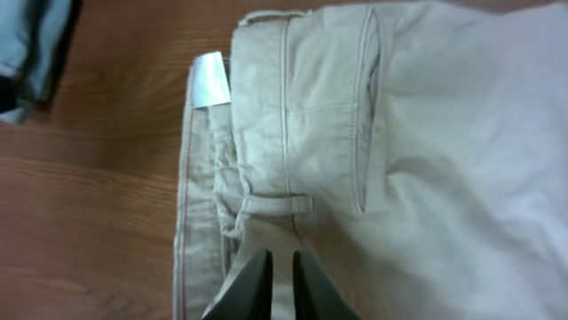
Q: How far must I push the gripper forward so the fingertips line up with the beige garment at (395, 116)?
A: Estimated 10.8 cm.
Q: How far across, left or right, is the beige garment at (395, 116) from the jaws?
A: Best guess: 7.2 cm to the right.
